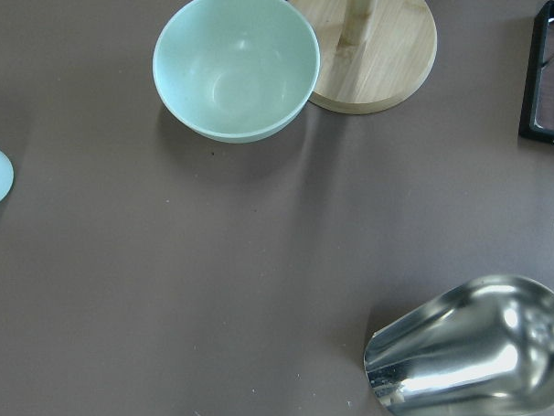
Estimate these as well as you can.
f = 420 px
How far does the camera sit from point (457,2)? Roughly is fine. Don't use digits.
four hundred nine millimetres
Quick one: point (80,223) or point (495,289), which is farther out from the camera?
point (80,223)
What distance separates point (261,175) from the camera? Roughly is fine. Don't use digits.
three hundred seventy-six millimetres
In three-dimensional space, how far apart are point (533,261) and point (111,378)? Roughly is fine. Don't use digits.
three hundred sixty millimetres
What is the Euclidean distance between point (66,152) and point (80,223)? Roughly is fine. Don't use digits.
seventy millimetres
